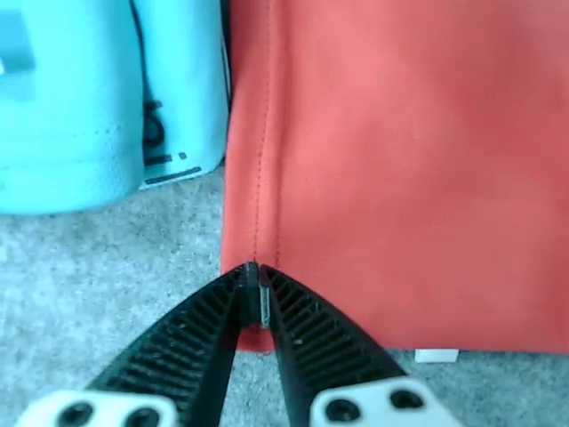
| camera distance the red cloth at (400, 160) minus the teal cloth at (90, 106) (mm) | 31 |
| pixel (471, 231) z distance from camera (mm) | 132 |
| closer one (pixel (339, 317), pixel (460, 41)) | pixel (339, 317) |
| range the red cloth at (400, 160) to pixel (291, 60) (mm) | 47 |
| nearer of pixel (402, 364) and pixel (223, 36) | pixel (223, 36) |
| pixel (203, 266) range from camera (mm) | 138 |
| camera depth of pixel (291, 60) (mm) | 129 |
